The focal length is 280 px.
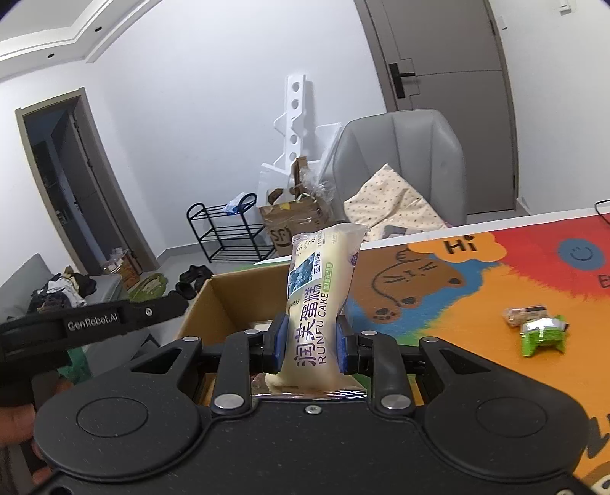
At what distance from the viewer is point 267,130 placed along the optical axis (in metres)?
1.869

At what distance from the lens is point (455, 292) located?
13.74 inches

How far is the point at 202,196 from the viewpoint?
7.489ft

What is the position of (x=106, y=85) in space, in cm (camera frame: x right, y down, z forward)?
(-194.9, -157.5, 181.5)

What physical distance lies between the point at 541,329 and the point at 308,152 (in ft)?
5.879

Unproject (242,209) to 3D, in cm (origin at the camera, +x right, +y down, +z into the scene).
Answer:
(-47.4, -28.5, 187.5)

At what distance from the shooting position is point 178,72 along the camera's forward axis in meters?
1.707

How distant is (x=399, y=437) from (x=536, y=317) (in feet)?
1.008

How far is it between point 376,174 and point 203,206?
1.758 metres

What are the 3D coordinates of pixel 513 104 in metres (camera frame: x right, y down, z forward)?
(1.311, -0.962, 1.337)

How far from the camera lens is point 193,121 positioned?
1921mm

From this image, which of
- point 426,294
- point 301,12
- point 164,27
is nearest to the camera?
point 426,294

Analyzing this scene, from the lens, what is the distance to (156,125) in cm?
199.4

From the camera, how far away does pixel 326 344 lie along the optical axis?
0.397 feet

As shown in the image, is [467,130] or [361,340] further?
[467,130]

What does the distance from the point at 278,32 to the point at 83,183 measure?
236.8 cm

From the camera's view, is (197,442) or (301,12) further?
(301,12)

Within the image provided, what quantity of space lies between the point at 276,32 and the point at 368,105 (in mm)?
804

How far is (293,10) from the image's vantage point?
1.356 metres

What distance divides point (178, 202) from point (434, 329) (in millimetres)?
2529

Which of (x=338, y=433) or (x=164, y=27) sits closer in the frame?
(x=338, y=433)

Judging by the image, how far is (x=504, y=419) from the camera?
4.3 centimetres

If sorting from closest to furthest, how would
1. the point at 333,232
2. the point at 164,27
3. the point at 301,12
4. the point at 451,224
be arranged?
1. the point at 333,232
2. the point at 451,224
3. the point at 301,12
4. the point at 164,27
